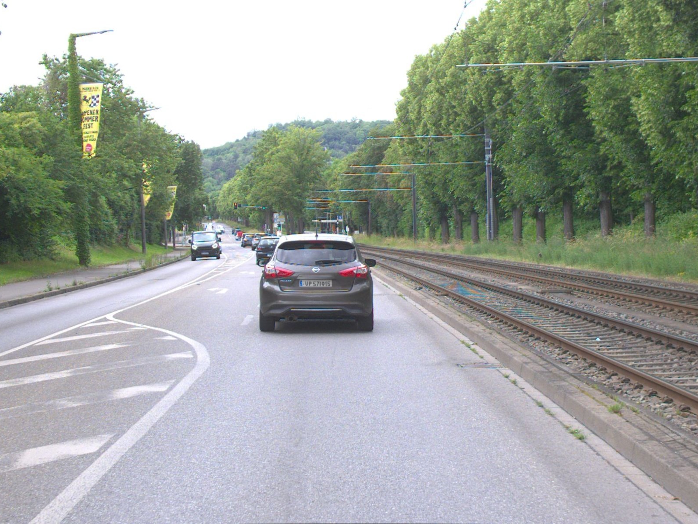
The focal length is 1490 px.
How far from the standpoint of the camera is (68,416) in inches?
499

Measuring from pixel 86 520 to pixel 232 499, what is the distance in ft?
3.00

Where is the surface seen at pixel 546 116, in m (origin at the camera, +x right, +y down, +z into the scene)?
(9.87, -7.21, 74.53)

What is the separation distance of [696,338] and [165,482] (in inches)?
560

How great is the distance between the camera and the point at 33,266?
56.9 meters

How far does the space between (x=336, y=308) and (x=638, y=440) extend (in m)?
11.9

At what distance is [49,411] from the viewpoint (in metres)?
13.0

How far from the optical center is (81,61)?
70.7 metres

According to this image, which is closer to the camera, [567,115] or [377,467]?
[377,467]

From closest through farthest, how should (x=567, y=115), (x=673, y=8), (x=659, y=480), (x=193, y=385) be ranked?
(x=659, y=480) < (x=193, y=385) < (x=673, y=8) < (x=567, y=115)

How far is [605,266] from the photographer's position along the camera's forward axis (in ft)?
173

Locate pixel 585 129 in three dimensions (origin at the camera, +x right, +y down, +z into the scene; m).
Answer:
(10.64, -5.92, 67.21)

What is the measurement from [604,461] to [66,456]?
3.69 m

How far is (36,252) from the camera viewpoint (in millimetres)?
63582

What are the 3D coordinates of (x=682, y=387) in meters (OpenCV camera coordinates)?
(3.53, 1.31, 15.84)

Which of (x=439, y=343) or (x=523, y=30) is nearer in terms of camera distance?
(x=439, y=343)

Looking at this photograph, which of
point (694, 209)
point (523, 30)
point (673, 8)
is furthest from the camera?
point (523, 30)

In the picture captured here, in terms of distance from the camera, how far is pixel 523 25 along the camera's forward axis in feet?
242

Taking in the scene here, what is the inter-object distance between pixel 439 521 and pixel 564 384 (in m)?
5.98

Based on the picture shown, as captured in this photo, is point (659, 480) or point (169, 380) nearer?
point (659, 480)

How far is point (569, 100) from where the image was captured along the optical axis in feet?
215

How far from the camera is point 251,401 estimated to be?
45.0 feet

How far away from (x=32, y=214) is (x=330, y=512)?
51.7m
